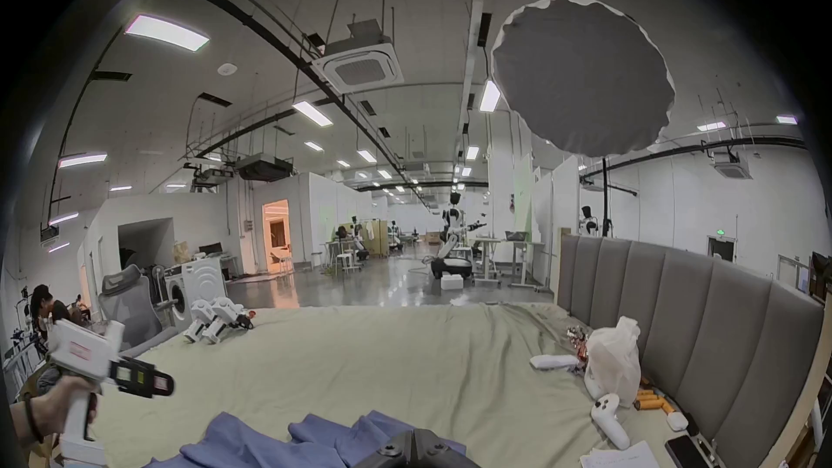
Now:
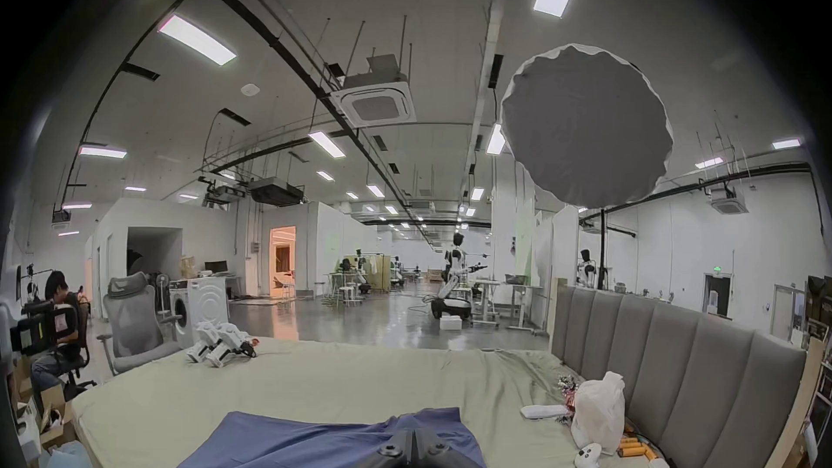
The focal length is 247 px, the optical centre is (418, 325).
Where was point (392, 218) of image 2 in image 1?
[386, 183]
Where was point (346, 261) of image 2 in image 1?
[342, 229]
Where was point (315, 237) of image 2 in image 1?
[309, 208]
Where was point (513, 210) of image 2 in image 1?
[510, 167]
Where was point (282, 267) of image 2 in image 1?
[278, 241]
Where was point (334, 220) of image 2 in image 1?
[326, 190]
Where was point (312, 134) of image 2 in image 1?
[296, 105]
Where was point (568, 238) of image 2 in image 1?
[569, 193]
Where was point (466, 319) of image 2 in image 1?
[467, 278]
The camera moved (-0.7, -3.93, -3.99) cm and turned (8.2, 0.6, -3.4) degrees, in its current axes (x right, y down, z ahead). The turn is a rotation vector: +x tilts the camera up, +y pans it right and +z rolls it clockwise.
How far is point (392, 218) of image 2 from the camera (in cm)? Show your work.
In image 1: (386, 183)
Lens distortion: too large to triangulate
Depth by eye ≈ 734.1 cm
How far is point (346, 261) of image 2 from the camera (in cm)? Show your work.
In image 1: (342, 229)
Lens distortion: small
With the camera's turn undone = (342, 229) rotated by (-8.2, -0.6, 3.4) degrees = (347, 263)
Parallax in y = 263 - 261 = 2 px, too small to triangulate
Depth by eye ≈ 642.7 cm
